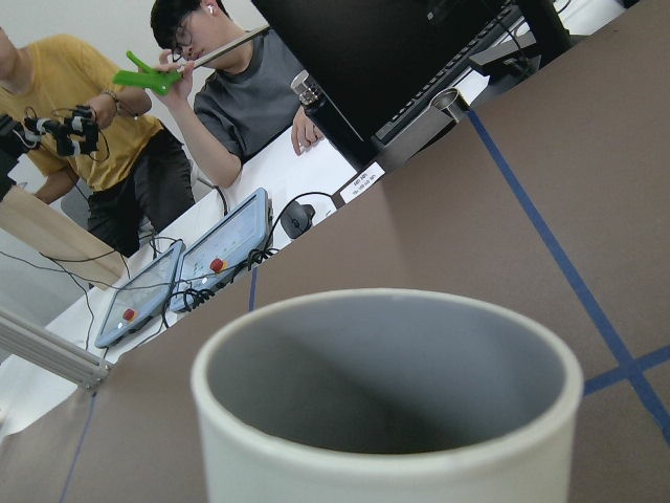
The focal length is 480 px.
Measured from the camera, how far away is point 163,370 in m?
0.778

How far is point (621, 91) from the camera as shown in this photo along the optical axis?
49.4 cm

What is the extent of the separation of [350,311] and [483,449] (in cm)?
6.5

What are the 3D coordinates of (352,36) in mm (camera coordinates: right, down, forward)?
(21, -280, 635)

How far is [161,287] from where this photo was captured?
47.39 inches

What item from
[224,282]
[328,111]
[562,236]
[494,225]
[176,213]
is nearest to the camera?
[562,236]

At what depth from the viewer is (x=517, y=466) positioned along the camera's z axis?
87 mm

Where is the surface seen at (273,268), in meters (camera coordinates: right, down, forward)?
(-0.096, 0.029, 0.743)

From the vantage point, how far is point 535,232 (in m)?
0.459

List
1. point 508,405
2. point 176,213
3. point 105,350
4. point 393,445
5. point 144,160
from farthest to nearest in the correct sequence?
point 144,160
point 176,213
point 105,350
point 393,445
point 508,405

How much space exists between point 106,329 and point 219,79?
760 millimetres

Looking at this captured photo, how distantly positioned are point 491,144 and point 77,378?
81.8cm

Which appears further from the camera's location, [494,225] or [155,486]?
[155,486]

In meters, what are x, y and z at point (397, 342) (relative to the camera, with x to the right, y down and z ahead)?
(0.019, 0.028, 0.147)

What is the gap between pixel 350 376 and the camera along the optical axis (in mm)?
152

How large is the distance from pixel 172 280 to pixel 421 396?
1134mm

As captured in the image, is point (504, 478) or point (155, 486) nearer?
point (504, 478)

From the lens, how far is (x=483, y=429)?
0.458 feet

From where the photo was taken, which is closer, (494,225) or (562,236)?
(562,236)

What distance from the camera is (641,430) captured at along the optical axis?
12.16 inches

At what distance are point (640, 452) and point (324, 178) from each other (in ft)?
2.720

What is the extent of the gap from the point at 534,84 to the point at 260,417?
58.4cm

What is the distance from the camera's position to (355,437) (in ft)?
0.514
